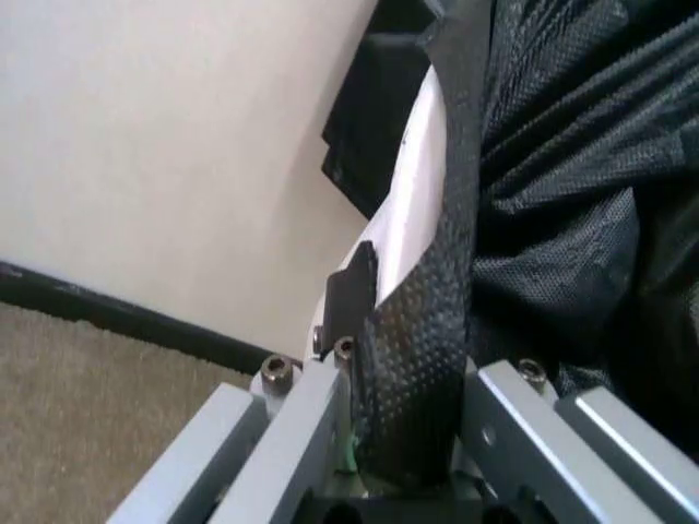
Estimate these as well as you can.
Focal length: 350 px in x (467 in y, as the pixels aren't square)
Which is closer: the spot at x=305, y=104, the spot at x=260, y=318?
The spot at x=305, y=104

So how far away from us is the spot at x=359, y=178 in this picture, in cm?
About 35.0 cm

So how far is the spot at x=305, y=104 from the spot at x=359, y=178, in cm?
About 9.5 cm

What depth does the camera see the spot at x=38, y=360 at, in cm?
About 44.2 cm

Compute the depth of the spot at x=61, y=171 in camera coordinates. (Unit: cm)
About 38.3 cm

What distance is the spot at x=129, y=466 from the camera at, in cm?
About 44.3 cm

